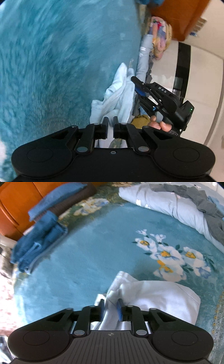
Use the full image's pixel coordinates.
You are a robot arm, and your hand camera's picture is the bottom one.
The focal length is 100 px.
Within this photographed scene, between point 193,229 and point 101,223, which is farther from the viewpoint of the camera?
point 101,223

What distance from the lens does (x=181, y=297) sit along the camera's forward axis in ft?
0.39

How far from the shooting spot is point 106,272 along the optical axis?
25.1cm

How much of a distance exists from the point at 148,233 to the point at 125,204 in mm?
233

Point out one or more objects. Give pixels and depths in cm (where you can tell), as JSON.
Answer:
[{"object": "orange wooden panel", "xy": [15, 204]}, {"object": "white garment", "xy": [161, 294], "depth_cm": 13.5}, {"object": "blanket", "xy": [86, 255], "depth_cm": 29.4}]

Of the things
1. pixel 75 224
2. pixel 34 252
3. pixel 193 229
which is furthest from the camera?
pixel 75 224

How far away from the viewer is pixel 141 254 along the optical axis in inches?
9.98

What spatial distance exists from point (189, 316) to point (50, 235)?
0.45 meters

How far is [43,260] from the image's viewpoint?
1.099ft

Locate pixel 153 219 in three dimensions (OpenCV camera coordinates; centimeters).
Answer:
(15.2, -20.3, 30.5)

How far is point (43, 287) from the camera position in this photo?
0.907ft

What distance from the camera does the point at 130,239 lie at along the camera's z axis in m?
0.29

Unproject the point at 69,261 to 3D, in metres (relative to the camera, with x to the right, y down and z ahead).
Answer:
(-0.123, -0.048, 0.298)

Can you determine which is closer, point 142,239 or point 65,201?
point 142,239

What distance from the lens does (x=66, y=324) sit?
0.06 meters

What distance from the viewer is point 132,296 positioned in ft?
0.47

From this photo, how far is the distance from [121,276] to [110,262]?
103 mm

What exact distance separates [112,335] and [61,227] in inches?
15.94
